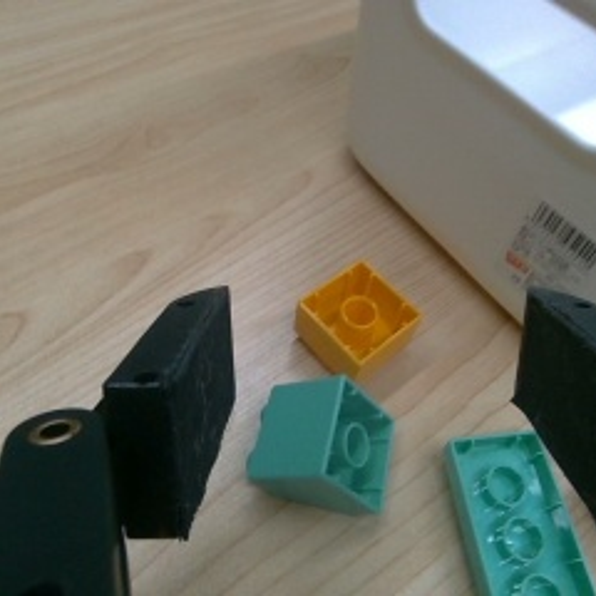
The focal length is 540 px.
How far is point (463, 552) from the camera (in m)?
0.17
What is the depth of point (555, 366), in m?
0.09
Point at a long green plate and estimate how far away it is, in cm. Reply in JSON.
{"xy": [512, 522], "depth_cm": 16.4}
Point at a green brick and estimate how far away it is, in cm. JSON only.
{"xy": [324, 448], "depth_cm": 14.8}
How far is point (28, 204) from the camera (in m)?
0.22
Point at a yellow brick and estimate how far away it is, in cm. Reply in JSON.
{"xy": [358, 314], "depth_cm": 19.1}
